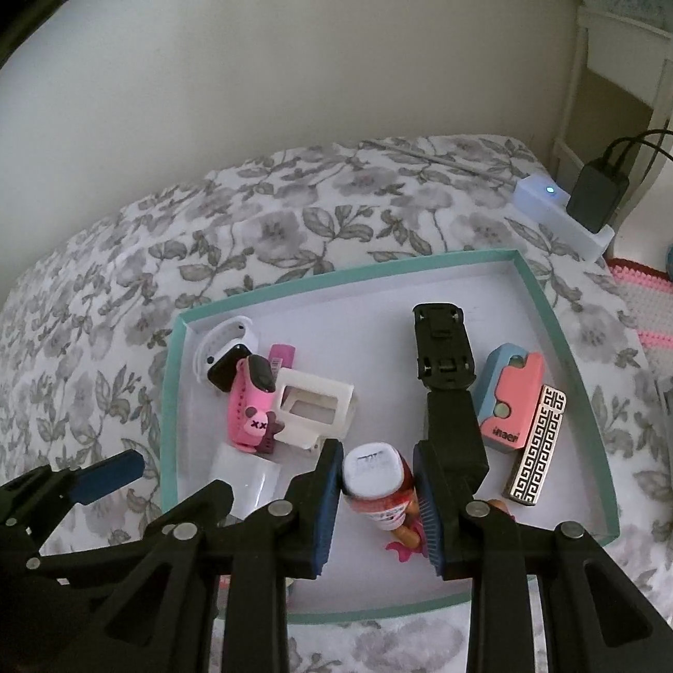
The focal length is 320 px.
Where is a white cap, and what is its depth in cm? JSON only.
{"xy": [372, 468], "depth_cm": 10.3}
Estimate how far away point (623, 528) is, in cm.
15.8
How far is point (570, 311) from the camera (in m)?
0.236
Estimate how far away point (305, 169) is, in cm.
35.1
